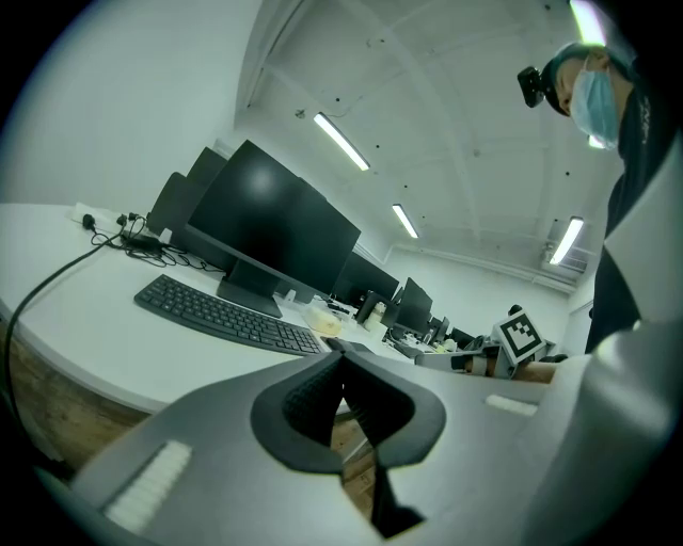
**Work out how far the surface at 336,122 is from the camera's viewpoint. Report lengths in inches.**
91.0

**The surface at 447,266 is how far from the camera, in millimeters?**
3851

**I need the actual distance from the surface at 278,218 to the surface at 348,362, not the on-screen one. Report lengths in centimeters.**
48.0

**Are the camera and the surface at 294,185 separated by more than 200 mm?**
yes

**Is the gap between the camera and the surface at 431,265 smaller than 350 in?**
yes

